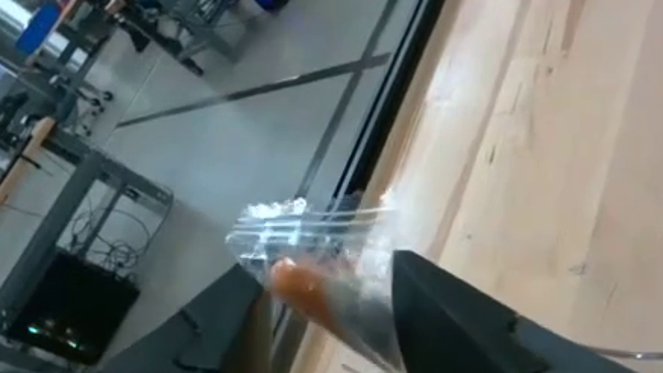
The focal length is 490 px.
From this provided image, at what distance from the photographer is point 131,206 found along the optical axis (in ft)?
10.568

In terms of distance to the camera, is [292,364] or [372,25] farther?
[372,25]

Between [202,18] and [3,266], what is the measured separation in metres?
2.117

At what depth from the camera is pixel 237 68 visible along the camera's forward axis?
3498 millimetres

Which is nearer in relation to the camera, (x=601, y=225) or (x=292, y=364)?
(x=601, y=225)

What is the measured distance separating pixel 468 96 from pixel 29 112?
3.186m

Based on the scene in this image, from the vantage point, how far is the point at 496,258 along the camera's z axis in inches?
12.33

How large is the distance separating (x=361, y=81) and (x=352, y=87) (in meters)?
0.054

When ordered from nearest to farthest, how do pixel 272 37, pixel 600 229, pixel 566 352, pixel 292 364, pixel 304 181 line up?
pixel 566 352
pixel 600 229
pixel 292 364
pixel 304 181
pixel 272 37

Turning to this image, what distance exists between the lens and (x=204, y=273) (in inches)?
92.58

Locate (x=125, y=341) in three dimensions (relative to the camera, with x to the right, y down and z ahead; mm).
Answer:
(-1113, 837, 2544)

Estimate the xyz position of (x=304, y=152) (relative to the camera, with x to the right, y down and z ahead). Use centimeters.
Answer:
(-13.2, -15.7, 227.6)

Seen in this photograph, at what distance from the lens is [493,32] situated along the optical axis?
42.7cm

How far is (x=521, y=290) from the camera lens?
0.292 metres

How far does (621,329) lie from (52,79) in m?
4.749

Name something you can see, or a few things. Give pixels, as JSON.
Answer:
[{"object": "pink-orange toothbrush", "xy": [311, 291]}]

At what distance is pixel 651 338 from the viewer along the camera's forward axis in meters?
0.237

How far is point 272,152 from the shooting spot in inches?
98.19
